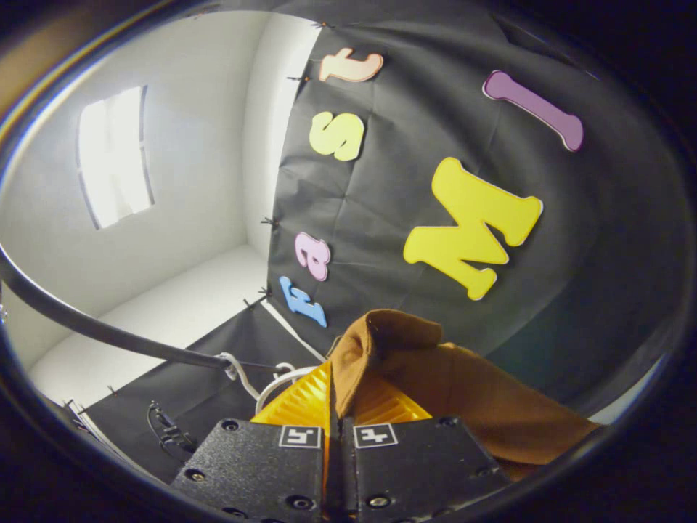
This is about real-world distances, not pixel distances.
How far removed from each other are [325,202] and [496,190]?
1.997ft

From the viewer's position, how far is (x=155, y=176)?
1214mm

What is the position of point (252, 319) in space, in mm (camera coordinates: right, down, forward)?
(-578, 394, 1292)

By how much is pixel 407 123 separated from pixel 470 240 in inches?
15.70

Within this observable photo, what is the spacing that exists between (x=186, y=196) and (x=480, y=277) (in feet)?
6.887

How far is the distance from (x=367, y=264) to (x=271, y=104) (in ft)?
4.818

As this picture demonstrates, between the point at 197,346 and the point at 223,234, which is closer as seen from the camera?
the point at 197,346

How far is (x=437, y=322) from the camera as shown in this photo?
66.4 cm

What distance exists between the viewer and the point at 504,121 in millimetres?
354

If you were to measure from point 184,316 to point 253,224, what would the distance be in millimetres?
1198

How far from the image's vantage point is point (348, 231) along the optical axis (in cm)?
82.4

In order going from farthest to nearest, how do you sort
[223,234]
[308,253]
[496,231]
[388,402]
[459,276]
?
[223,234] → [308,253] → [459,276] → [496,231] → [388,402]

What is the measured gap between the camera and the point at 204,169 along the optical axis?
155.2 cm

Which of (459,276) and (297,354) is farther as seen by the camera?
(297,354)

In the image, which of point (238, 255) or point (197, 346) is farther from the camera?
point (238, 255)

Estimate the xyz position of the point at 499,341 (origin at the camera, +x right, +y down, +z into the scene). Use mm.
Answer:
(442, 258, 538)

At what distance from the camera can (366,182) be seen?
709 millimetres

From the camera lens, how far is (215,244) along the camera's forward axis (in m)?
2.127

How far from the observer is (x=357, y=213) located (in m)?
0.772

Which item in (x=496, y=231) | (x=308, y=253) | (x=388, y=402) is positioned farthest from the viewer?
(x=308, y=253)

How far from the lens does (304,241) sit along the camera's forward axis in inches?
40.06

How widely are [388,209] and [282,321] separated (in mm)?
1013

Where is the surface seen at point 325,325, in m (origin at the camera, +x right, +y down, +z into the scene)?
(-0.108, 0.349, 1.083)
